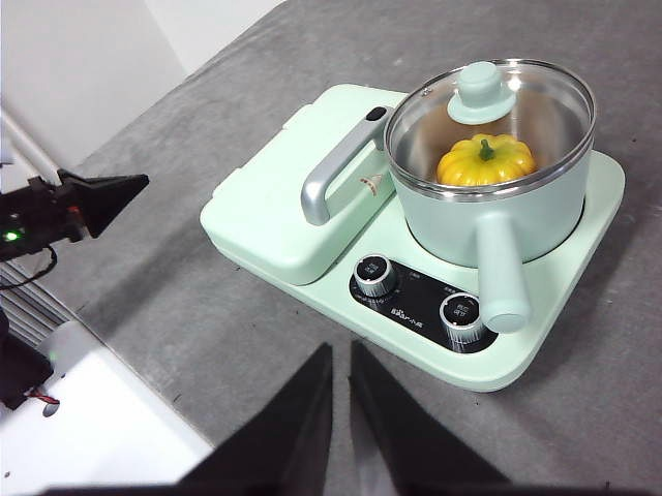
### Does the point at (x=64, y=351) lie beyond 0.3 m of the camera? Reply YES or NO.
YES.

